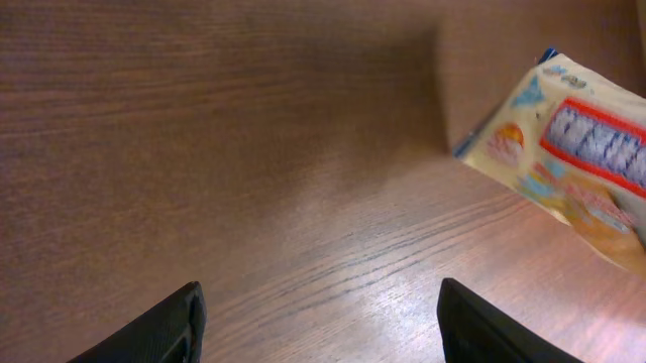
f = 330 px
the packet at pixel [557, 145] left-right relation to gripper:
Right.
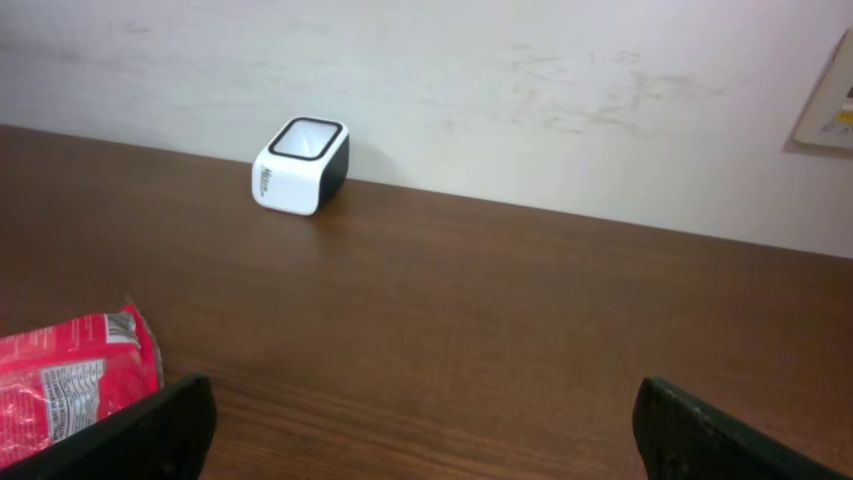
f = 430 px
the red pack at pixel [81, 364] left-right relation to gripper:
Left.
